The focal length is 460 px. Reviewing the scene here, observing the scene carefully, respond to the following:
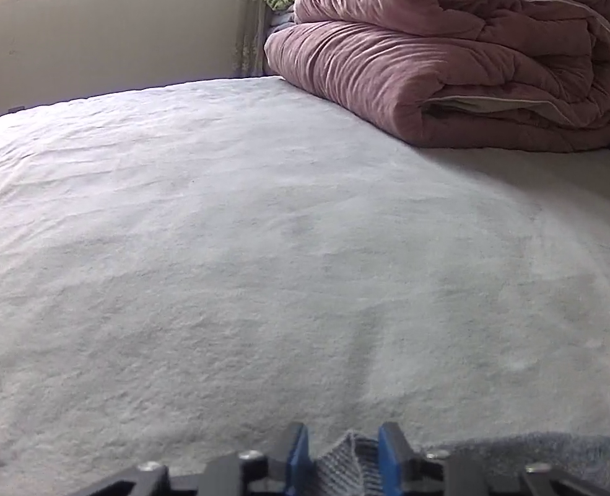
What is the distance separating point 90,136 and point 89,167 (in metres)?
0.16

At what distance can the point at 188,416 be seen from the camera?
0.17 meters

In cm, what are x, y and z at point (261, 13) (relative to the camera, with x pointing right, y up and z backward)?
(-19.9, 100.7, -179.1)

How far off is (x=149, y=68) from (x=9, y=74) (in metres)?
0.69

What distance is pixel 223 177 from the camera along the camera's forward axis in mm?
416

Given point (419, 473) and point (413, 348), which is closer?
point (419, 473)

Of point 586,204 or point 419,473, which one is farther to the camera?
point 586,204

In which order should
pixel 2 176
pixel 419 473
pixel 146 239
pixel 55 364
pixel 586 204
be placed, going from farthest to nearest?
pixel 2 176 > pixel 586 204 > pixel 146 239 > pixel 55 364 > pixel 419 473

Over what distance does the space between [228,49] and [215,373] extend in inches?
81.72

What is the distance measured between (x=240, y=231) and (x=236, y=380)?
0.14 m

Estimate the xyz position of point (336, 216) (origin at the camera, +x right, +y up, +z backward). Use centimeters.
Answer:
(2.3, 2.3, -33.8)

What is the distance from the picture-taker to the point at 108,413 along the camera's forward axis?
0.17 metres

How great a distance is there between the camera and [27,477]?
13.4 cm

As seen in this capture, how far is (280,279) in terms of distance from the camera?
258 mm

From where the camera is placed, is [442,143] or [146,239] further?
[442,143]

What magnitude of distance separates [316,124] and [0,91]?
194.3cm

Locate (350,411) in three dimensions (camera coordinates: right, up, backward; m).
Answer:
(0.017, -0.063, -0.172)

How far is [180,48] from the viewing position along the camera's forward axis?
1942 mm

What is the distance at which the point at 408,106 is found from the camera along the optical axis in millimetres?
531

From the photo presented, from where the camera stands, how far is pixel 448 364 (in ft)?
0.65

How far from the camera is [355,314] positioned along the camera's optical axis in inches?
9.09

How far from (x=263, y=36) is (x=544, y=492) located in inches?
78.48

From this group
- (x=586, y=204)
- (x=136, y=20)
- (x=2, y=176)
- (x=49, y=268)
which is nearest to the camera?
(x=49, y=268)
